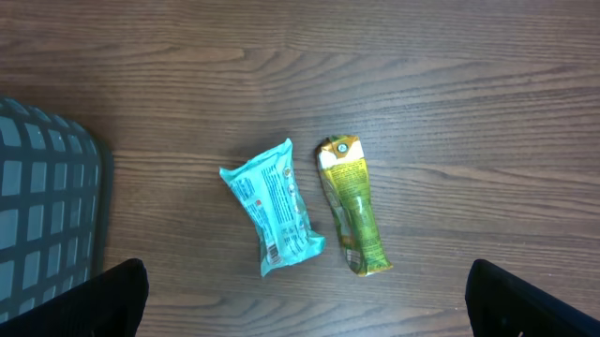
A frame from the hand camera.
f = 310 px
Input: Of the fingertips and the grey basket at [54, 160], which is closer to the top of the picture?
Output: The grey basket at [54, 160].
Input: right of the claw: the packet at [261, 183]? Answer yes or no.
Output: No.
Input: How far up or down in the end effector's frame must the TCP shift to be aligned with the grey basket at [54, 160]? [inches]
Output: 1.1 inches down.
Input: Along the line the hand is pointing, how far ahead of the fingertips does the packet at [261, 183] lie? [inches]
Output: 8.2 inches.
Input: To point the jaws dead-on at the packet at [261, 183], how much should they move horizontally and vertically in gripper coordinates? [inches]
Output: 1.6 inches left, 3.1 inches down.
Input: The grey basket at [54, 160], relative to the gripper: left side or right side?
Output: Left.
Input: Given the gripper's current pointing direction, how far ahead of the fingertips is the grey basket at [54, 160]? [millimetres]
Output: 148 millimetres.
